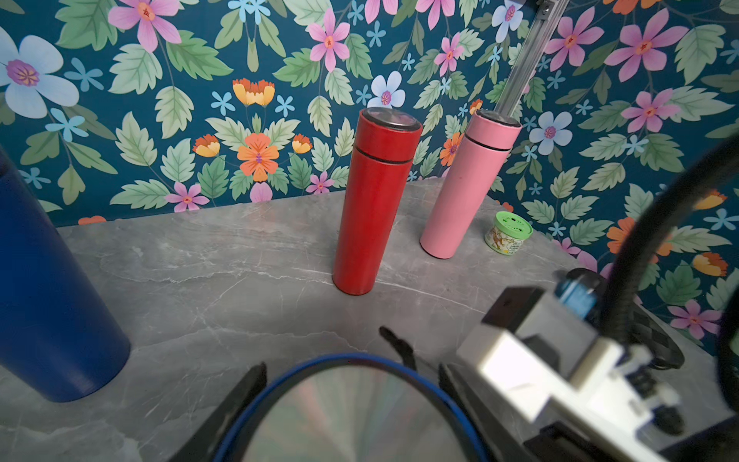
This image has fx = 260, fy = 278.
Subtracting the depth of the surface at 243,27 from that of the surface at 461,77 gives 221 millimeters.
Of the surface at 655,325 and the surface at 260,322, the camera is closer to the surface at 260,322.
From where the picture was taken, the surface at 480,335 is about 122 millimeters away.
The camera sees the surface at 274,145 at a depth of 473 millimeters.
